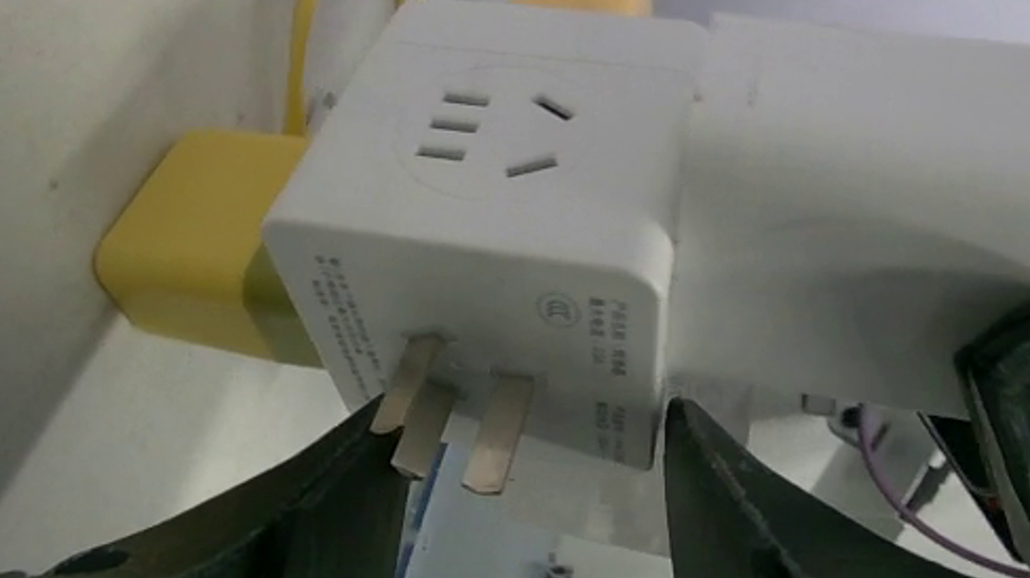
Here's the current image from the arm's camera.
1. Which vertical line of a 3x3 composition grid lies closer to the yellow plug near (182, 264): left or right?
left
2. Is a right pan the correct fix for the yellow plug being off-centre?
no
